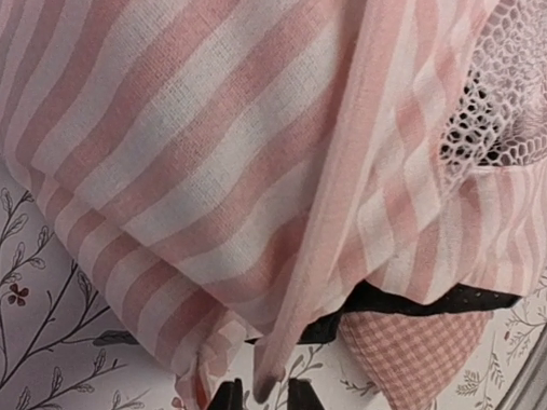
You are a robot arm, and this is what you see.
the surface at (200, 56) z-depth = 6.6 centimetres.
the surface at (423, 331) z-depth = 16.9 centimetres.
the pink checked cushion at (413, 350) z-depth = 16.7 centimetres.
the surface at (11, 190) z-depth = 16.3 centimetres.
